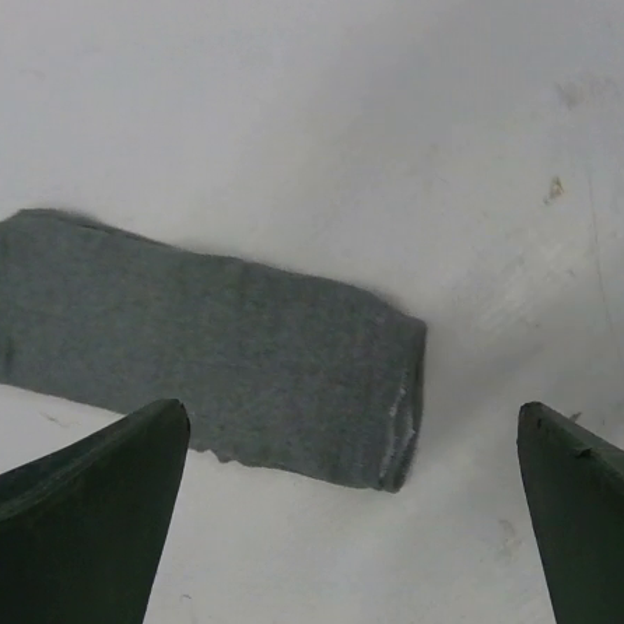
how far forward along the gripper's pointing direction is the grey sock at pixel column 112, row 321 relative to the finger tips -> That'd be 11.4 cm.
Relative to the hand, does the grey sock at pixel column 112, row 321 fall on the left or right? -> From what I can see, left.
